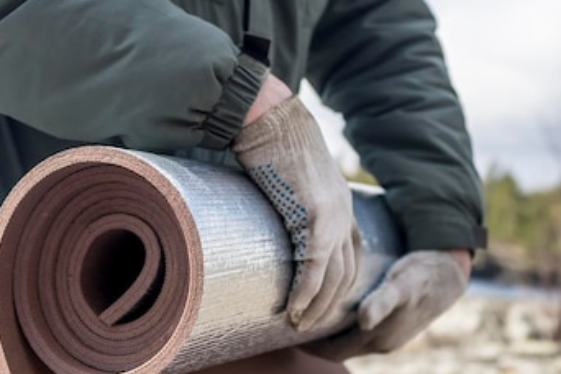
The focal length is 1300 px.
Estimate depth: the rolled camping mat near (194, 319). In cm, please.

Around 84 centimetres.

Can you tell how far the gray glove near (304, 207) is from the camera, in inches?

It's 37 inches away.

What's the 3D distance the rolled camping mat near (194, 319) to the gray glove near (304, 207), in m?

My estimate is 0.14 metres.

